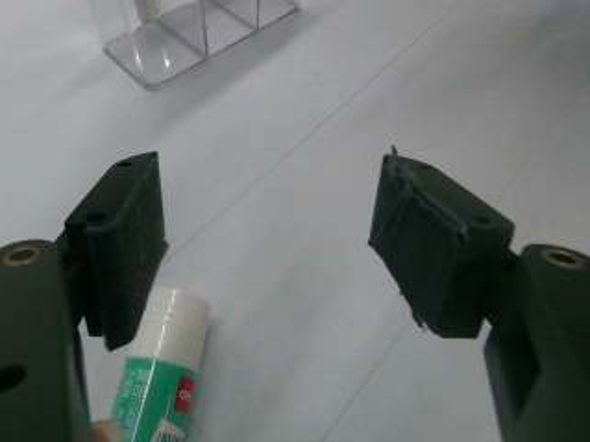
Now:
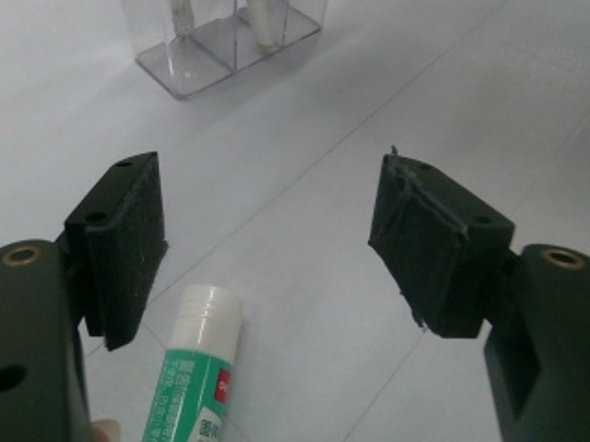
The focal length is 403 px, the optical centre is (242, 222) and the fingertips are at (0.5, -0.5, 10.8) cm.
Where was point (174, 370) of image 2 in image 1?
[132, 381]
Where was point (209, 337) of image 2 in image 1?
[170, 344]
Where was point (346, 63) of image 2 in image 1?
[325, 44]
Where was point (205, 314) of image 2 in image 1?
[166, 319]
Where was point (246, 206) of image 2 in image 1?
[218, 199]
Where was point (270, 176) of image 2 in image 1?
[244, 167]
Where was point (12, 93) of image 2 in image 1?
out of view
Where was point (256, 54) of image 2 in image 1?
[229, 38]
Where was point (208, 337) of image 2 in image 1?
[168, 344]
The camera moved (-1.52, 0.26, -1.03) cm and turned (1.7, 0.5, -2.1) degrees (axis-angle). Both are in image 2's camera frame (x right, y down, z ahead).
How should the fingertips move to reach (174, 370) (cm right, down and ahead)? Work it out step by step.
Match in image 1: (132, 381)
Lens distortion: small
Corrected for the turn = (132, 381) rotated by (-1.7, -0.5, 2.1) degrees = (121, 391)
Disparity in x = 121 − 174 = -53 px
Pixels from centre = 121 − 242 = -121 px
Depth = (focal length × move right − pixels from centre × move ahead) ÷ disparity = (403 × (-1.52) − (-121) × (-1.03)) ÷ (-53) = (-612.56 − 124.63) ÷ (-53) = -737.19 ÷ (-53) = 13.9 cm
Right of the camera = (x − centre x) × depth ÷ focal length = (174 − 242) × 13.9 ÷ 403 = -2.3 cm
Down from the camera = (y − centre y) × depth ÷ focal length = (370 − 222) × 13.9 ÷ 403 = 5.1 cm
From the fingertips = (right, down, depth) − fingertips = (-2.3, 5.1, 13.9) − (0.5, -0.5, 10.8) = (-2.8, 5.6, 3.1) cm
Between the fingers? no
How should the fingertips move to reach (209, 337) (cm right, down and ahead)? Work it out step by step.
Match in image 1: (170, 344)
Lens distortion: small
Corrected for the turn = (170, 344) rotated by (-1.7, -0.5, 2.1) degrees = (161, 355)
Disparity in x = 161 − 209 = -48 px
Pixels from centre = 161 − 242 = -81 px
Depth = (focal length × move right − pixels from centre × move ahead) ÷ disparity = (403 × (-1.52) − (-81) × (-1.03)) ÷ (-48) = (-612.56 − 83.43) ÷ (-48) = -695.99 ÷ (-48) = 14.5 cm
Right of the camera = (x − centre x) × depth ÷ focal length = (209 − 242) × 14.5 ÷ 403 = -1.2 cm
Down from the camera = (y − centre y) × depth ÷ focal length = (337 − 222) × 14.5 ÷ 403 = 4.1 cm
From the fingertips = (right, down, depth) − fingertips = (-1.2, 4.1, 14.5) − (0.5, -0.5, 10.8) = (-1.7, 4.6, 3.7) cm
Between the fingers? no
